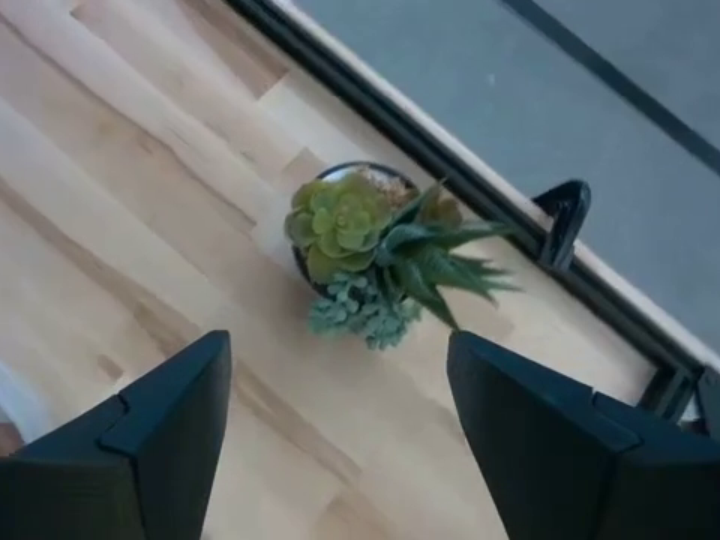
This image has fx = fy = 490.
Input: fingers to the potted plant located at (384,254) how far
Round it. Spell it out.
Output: Nineteen centimetres
